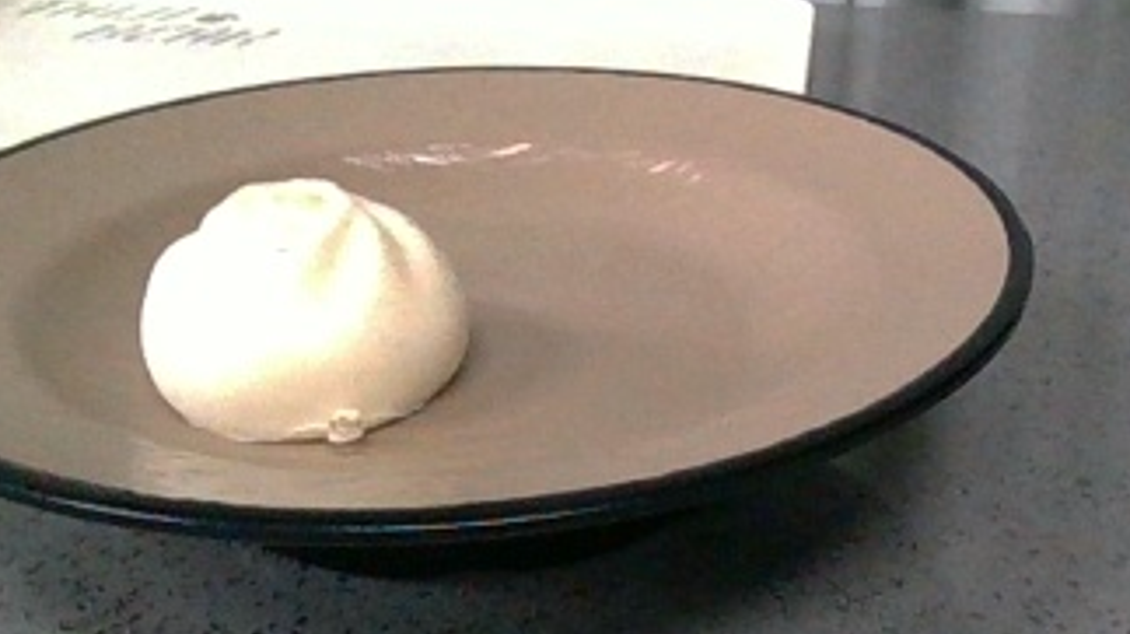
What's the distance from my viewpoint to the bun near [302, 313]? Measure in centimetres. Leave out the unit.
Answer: 23.1
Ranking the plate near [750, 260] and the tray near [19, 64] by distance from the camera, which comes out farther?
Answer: tray
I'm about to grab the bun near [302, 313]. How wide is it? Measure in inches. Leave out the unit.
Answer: 2.2
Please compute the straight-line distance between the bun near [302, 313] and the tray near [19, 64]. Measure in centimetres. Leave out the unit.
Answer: 42.2
